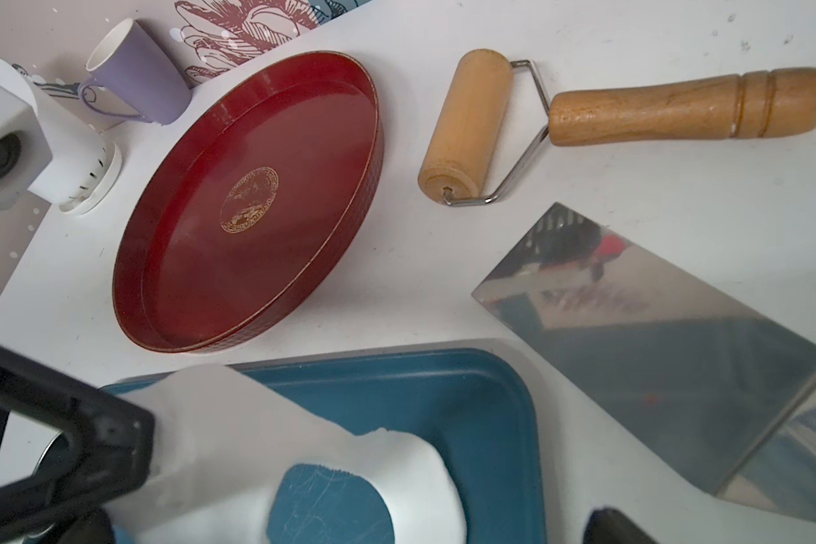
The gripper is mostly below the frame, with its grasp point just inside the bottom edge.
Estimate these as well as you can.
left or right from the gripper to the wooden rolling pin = right
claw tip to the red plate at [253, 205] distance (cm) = 35.2
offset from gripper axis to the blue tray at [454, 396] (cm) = right by 4.4; down by 6.8
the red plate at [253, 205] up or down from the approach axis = down
